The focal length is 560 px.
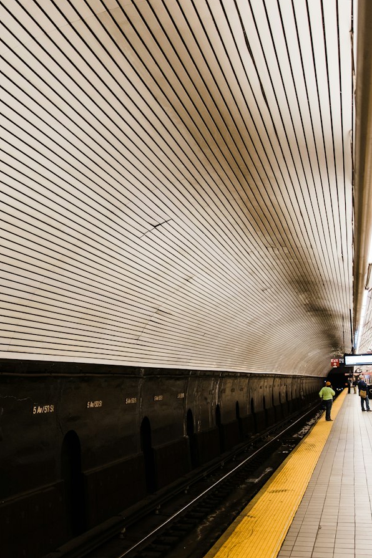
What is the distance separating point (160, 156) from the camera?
22.2ft

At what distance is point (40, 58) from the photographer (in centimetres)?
458

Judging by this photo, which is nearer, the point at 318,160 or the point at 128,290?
the point at 318,160

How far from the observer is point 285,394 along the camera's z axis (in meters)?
31.3

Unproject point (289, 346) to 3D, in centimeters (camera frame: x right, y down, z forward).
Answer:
(470, 316, 2618)

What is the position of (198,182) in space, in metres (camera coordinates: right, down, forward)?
(0.16, -1.29, 7.76)

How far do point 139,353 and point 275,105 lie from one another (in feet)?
19.3

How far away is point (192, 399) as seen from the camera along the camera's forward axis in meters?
14.1

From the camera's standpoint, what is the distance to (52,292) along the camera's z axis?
24.0 feet

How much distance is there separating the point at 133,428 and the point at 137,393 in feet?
2.20

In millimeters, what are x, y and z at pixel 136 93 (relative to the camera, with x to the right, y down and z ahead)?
(-485, -1767, 5553)

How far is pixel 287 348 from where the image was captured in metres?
26.2

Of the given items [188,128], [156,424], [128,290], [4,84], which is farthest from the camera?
[156,424]

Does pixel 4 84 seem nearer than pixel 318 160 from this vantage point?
Yes

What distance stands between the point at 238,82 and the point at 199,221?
127 inches

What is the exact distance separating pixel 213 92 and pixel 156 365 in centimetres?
699

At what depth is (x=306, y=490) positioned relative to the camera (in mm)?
8829

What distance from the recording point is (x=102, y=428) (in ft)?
29.8

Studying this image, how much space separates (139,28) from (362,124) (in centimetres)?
194

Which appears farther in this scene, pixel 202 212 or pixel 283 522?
pixel 202 212

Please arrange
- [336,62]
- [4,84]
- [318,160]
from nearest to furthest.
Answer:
[4,84] < [336,62] < [318,160]

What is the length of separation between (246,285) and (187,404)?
10.6ft

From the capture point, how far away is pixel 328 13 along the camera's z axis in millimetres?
4758
